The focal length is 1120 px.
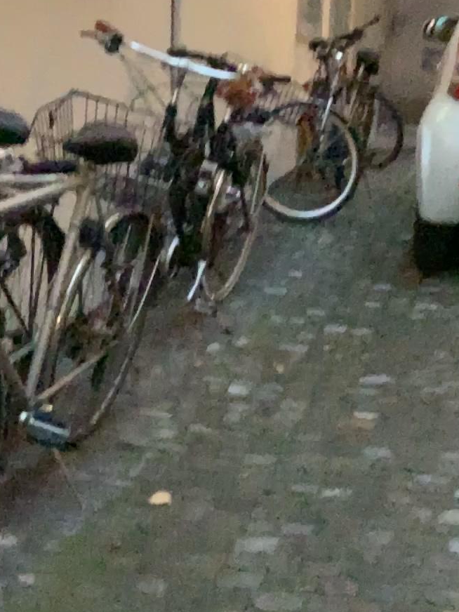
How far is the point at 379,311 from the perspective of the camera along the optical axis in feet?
15.2

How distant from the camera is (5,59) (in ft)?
11.0

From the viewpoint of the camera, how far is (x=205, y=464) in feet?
10.0

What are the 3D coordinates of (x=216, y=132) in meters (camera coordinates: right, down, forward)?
(-0.05, -0.68, 4.44)

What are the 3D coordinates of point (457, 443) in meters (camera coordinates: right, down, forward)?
(0.66, 0.40, 3.19)

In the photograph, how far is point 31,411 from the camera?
256cm

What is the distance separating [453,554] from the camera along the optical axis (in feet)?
8.33

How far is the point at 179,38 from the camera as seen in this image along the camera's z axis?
4.94 meters

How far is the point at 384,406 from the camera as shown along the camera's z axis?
3497 mm

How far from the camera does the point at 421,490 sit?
2.88m

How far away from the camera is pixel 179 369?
3843 mm

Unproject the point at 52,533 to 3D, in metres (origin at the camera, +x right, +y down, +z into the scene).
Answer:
(-0.42, 0.54, 2.65)
